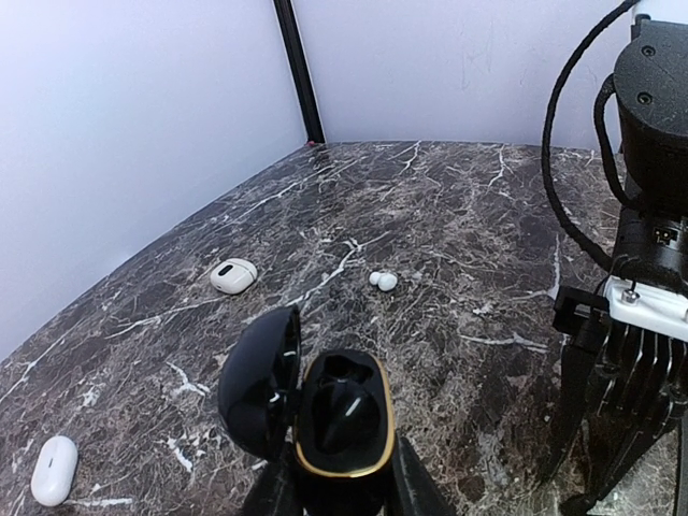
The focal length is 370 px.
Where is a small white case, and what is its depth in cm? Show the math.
Position in the image: (234, 274)
Opposite edges: (219, 290), (247, 261)
Apparent span = √((247 - 219)² + (290 - 261)²) = 40 px
True span ≈ 4.4 cm
Depth = focal length · true span / apparent span = 370 · 4.4 / 40 = 40.7 cm
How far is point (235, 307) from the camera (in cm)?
37.3
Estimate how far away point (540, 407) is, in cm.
20.3
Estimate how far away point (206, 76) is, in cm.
64.4
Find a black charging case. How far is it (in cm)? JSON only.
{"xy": [340, 416], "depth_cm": 7.5}
